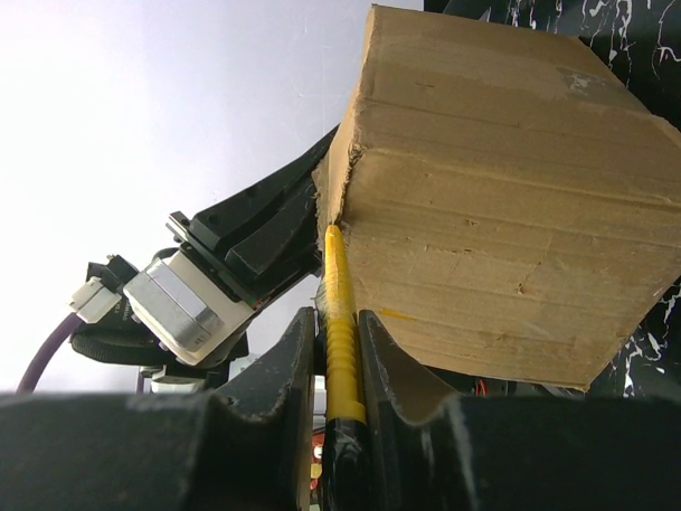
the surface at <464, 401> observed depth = 0.034m
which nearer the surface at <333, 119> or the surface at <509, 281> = the surface at <509, 281>
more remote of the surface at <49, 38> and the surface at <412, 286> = the surface at <49, 38>
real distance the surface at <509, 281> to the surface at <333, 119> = 0.630m
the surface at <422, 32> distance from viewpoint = 0.299m
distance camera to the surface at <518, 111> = 0.228m
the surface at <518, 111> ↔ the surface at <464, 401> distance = 0.229m
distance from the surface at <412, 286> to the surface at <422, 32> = 0.182m
